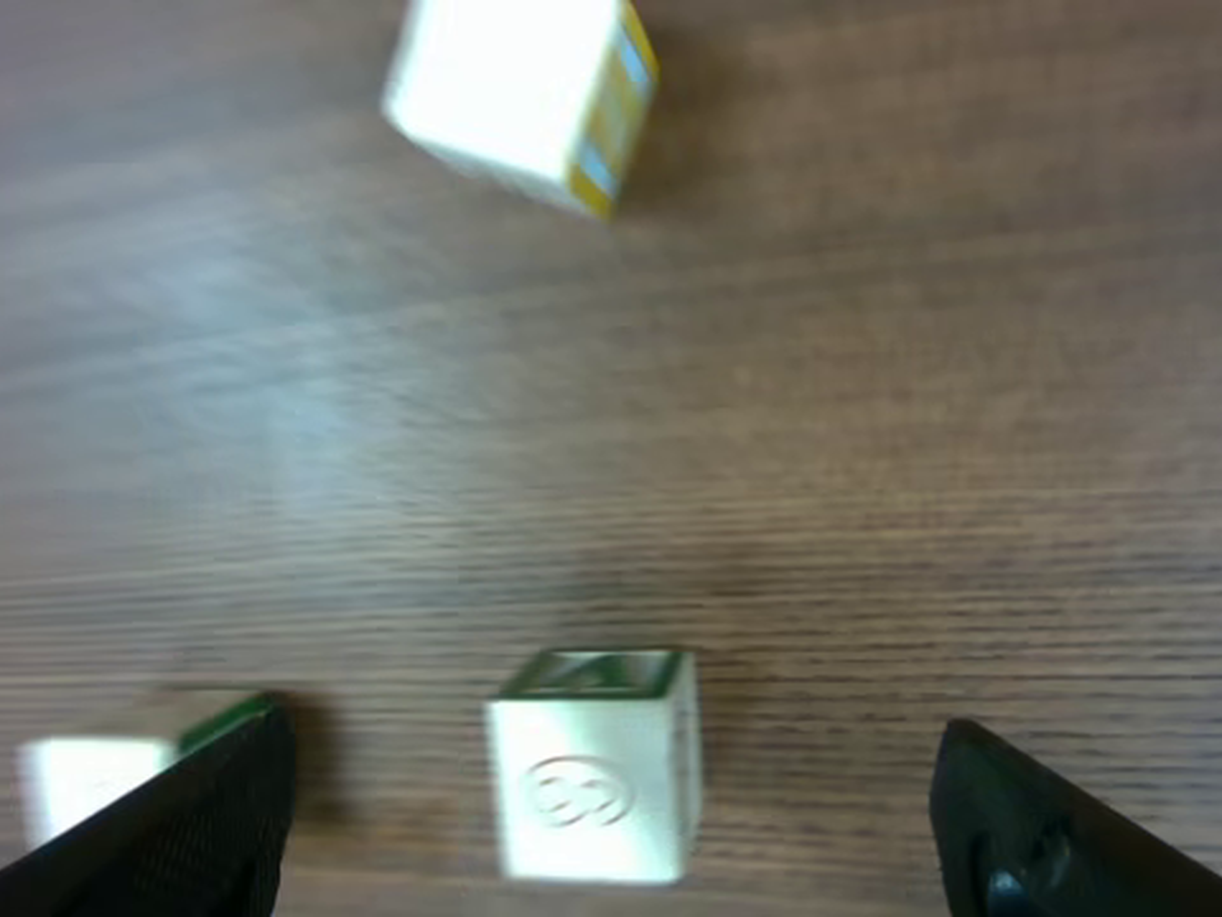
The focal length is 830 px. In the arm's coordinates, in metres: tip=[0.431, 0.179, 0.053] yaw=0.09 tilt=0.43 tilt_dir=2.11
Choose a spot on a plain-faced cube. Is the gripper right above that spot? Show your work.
Plain-faced cube: pixel (596, 711)
Going straight down, the gripper lands at: (666, 649)
Offset right in the picture ≈ -0.009 m
Offset up in the picture ≈ -0.006 m
Picture right, in the arm's axes = (cos(yaw), sin(yaw)) = (cos(0.09), sin(0.09)) = (0.996, 0.090)
Picture up, in the arm's axes = (-sin(yaw), cos(yaw)) = (-0.090, 0.996)
Move = offset right × picture right + offset up × picture up = -0.009 × (0.996, 0.090) + (-0.006) × (-0.090, 0.996) = (-0.008, -0.007) m
Goal = tip + move = (0.431, 0.179) + (-0.008, -0.007) = (0.423, 0.172) m
Length of the move = √((-0.008)² + (-0.007)²) = 0.011 m
Lined up (within 0.02 m)? 0.011 < 0.02, so yes
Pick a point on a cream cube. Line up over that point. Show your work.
Cream cube: pixel (523, 75)
Going straight down, the gripper lands at: (666, 649)
Offset right in the picture ≈ -0.021 m
Offset up in the picture ≈ 0.092 m
Picture right, in the arm's axes = (cos(yaw), sin(yaw)) = (cos(0.09), sin(0.09)) = (0.996, 0.090)
Picture up, in the arm's axes = (-sin(yaw), cos(yaw)) = (-0.090, 0.996)
Move = offset right × picture right + offset up × picture up = -0.021 × (0.996, 0.090) + 0.092 × (-0.090, 0.996) = (-0.029, 0.090) m
Goal = tip + move = (0.431, 0.179) + (-0.029, 0.090) = (0.402, 0.269) m
Length of the move = √((-0.029)² + 0.090²) = 0.095 m
Lined up to begin with (within 0.02 m)? 0.095 ≥ 0.02, so no
